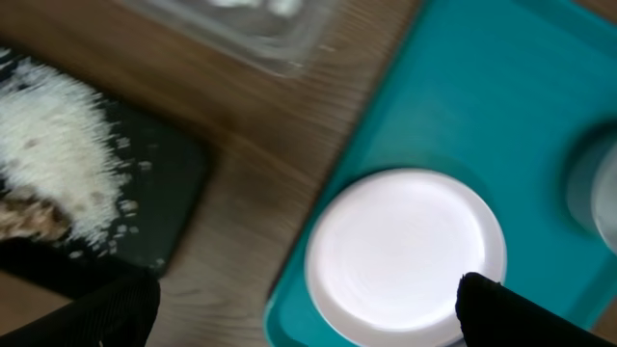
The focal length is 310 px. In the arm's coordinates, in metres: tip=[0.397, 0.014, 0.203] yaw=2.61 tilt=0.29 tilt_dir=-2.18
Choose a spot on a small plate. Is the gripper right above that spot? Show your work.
Small plate: pixel (408, 231)
Spot straight below the gripper: (303, 173)
Offset right in the picture ≈ 0.103 m
Offset up in the picture ≈ -0.057 m
Picture right, in the arm's axes = (cos(yaw), sin(yaw)) = (cos(2.61), sin(2.61)) = (-0.862, 0.507)
Picture up, in the arm's axes = (-sin(yaw), cos(yaw)) = (-0.507, -0.862)
Move = offset right × picture right + offset up × picture up = 0.103 × (-0.862, 0.507) + (-0.057) × (-0.507, -0.862) = (-0.060, 0.101) m
Target = tip + move = (0.397, 0.014) + (-0.060, 0.101) = (0.337, 0.115) m
Distance to move = √((-0.060)² + 0.101²) = 0.117 m
Lined up (within 0.02 m)? 0.117 ≥ 0.02, so no
